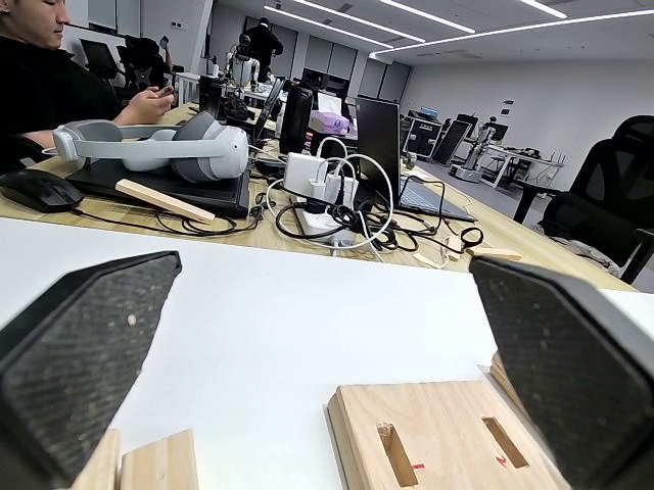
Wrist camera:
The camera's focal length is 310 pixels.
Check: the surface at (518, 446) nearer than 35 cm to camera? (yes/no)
Yes.

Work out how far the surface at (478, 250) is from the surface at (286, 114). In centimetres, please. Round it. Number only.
77

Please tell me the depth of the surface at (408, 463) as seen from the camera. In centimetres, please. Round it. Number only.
20

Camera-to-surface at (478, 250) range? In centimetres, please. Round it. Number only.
68

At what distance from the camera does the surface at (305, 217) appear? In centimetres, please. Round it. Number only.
55

